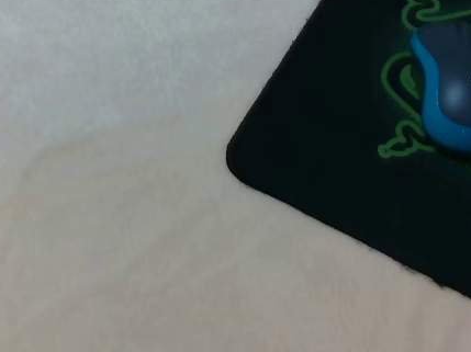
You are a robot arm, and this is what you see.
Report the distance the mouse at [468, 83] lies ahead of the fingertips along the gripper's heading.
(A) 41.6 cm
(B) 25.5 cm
(B)

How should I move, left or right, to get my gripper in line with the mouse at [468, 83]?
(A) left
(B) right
(B)

